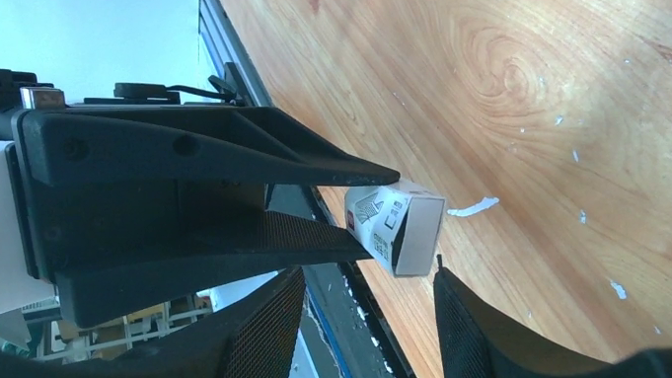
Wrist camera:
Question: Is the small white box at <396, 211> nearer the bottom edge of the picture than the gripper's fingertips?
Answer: No.

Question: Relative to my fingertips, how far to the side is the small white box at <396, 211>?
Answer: Right by 0.4 inches.

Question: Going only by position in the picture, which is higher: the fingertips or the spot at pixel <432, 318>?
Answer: The fingertips.

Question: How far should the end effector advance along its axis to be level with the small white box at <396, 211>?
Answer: 0.8 inches.

